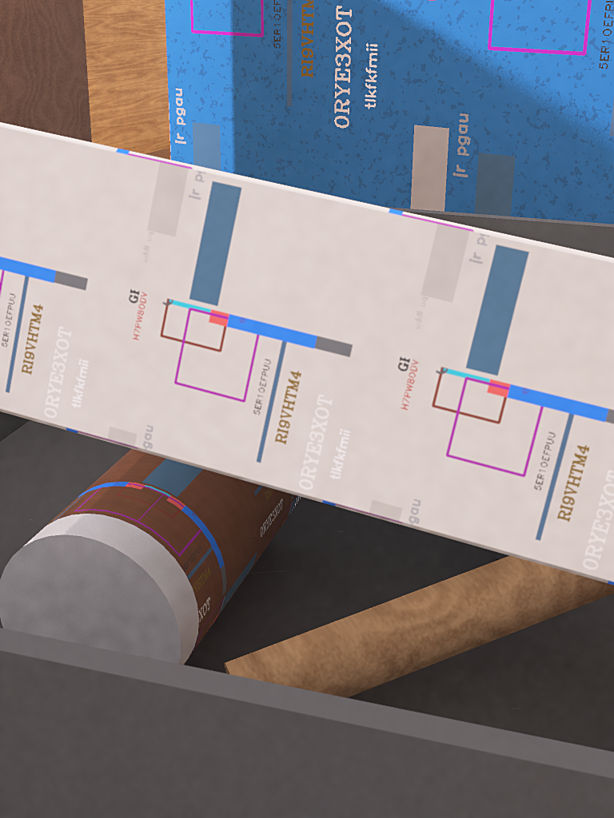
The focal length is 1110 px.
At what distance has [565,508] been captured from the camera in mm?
202

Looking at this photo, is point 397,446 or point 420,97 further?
point 420,97

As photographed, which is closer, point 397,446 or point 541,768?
point 541,768

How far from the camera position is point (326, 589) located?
1.469 ft

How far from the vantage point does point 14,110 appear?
77.3 centimetres

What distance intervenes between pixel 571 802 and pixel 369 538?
12.03 inches

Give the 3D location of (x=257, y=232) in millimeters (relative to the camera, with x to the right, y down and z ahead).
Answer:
(-9, -33, 210)

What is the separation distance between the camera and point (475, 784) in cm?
18.6

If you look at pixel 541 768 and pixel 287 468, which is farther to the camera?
pixel 287 468

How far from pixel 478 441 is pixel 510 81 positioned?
2.068 feet

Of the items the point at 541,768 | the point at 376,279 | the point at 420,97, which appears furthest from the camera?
the point at 420,97

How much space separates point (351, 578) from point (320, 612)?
1.11 inches

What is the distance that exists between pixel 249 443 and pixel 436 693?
202 millimetres

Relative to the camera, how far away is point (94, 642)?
1.201 ft

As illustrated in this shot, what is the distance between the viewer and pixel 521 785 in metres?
0.18

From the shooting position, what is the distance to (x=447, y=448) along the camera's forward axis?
0.21 m

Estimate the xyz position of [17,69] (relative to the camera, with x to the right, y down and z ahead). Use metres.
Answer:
(-0.200, -0.235, 0.767)

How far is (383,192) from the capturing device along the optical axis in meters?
0.86

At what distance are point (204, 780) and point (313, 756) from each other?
2.4 centimetres

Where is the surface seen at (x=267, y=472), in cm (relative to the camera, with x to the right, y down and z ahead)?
(-0.8, 1.2, 21.6)

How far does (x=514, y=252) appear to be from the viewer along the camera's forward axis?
19.9 cm

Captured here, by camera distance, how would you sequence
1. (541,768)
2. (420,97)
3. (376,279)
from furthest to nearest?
(420,97)
(376,279)
(541,768)
